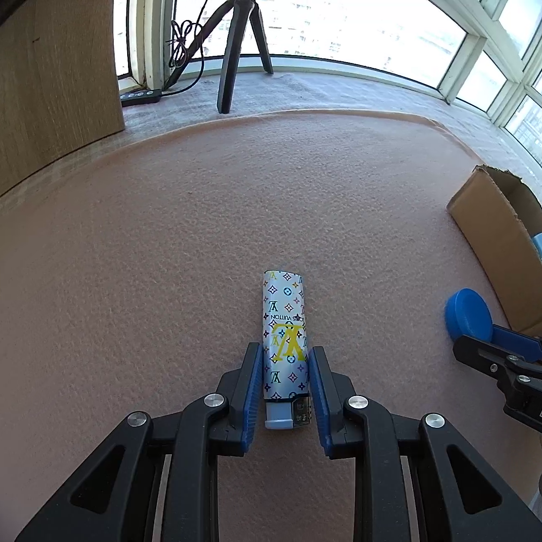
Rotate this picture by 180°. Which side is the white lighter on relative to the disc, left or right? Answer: right
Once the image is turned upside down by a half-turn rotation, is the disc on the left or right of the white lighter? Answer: left
